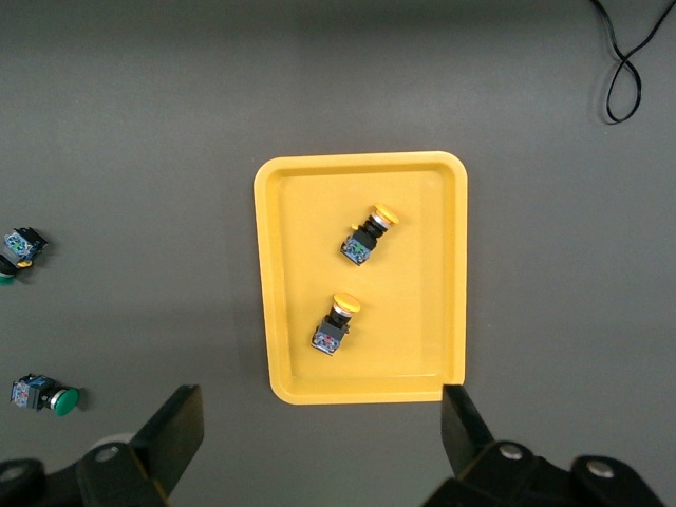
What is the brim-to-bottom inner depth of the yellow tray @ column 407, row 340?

27 mm

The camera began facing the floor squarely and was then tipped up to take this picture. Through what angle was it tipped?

11°

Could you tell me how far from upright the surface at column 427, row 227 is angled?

90°

